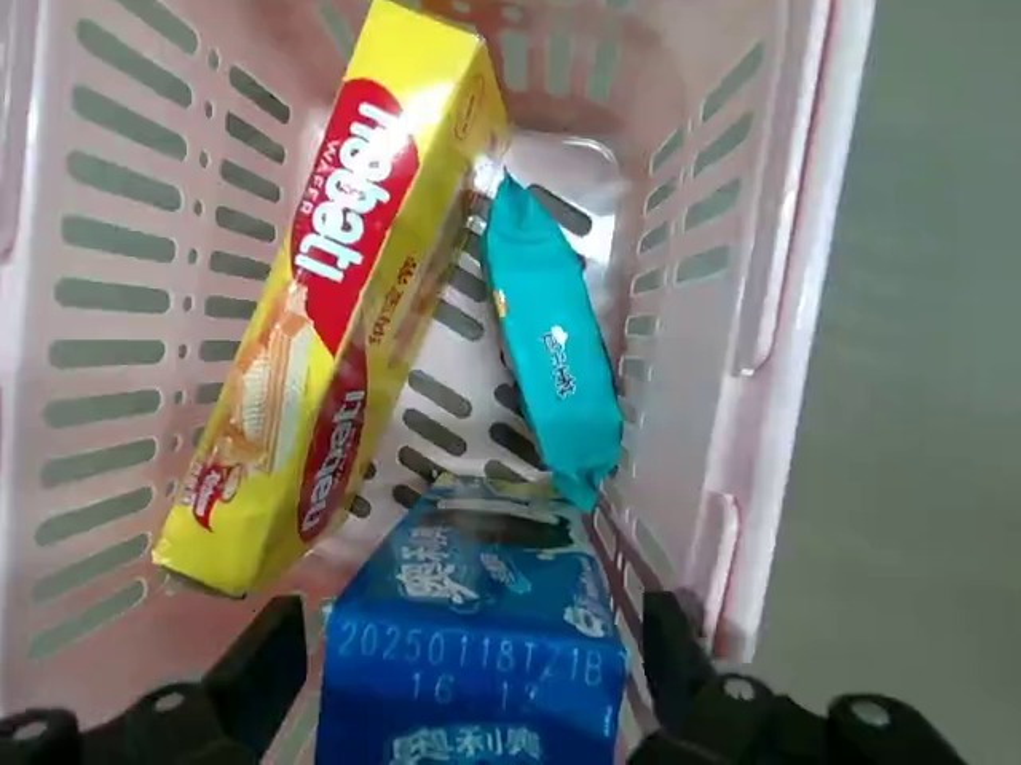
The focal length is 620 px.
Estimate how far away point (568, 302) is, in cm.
24.0
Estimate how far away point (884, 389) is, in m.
0.281
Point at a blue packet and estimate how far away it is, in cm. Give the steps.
Pixel: (476, 649)
Edges: (329, 619), (611, 619)
Size in the image = 611 − 329 = 282 px
Real size ≈ 5.8 cm
Distance = focal length × real size ÷ size in the image = 620 × 5.8 ÷ 282 = 12.8 cm
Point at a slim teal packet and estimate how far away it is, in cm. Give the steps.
Pixel: (559, 359)
Edges: (507, 176), (597, 498)
Size in the image = √((597 − 507)² + (498 − 176)²) = 334 px
Real size ≈ 13.3 cm
Distance = focal length × real size ÷ size in the image = 620 × 13.3 ÷ 334 = 24.7 cm
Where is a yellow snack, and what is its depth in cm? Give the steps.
Pixel: (331, 341)
Edges: (231, 593), (456, 29)
Size in the image = √((456 − 231)² + (593 − 29)²) = 607 px
Real size ≈ 19.5 cm
Distance = focal length × real size ÷ size in the image = 620 × 19.5 ÷ 607 = 19.9 cm
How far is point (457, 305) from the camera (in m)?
0.286
